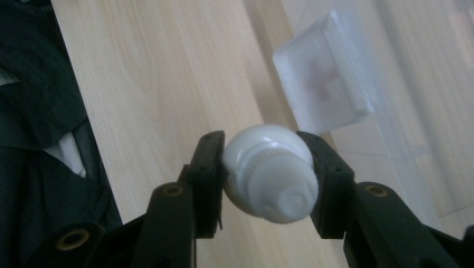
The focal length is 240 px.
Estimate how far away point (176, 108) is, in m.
0.233
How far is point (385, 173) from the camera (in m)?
0.234
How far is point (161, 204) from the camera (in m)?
0.064
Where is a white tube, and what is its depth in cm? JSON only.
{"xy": [271, 174], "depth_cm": 6.8}
